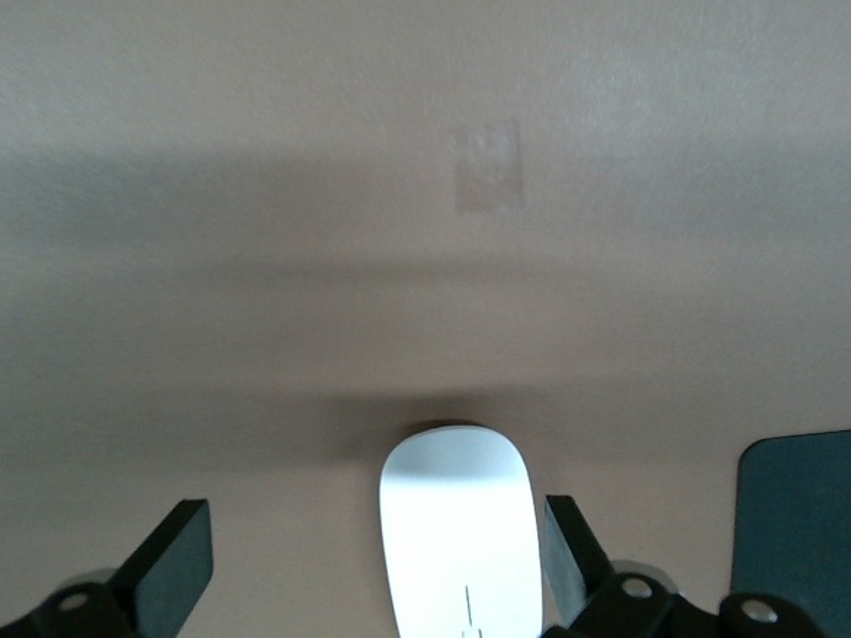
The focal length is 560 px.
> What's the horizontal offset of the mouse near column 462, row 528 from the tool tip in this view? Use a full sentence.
Seen from the wrist camera, the mouse near column 462, row 528 is offset from the fingertips by 2.8 centimeters to the right.
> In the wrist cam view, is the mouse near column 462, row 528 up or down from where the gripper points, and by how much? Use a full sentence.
In tool coordinates, the vertical delta from the gripper's pointing axis to the mouse near column 462, row 528 is 3.1 centimeters down.
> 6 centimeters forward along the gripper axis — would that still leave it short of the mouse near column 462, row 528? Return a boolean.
False
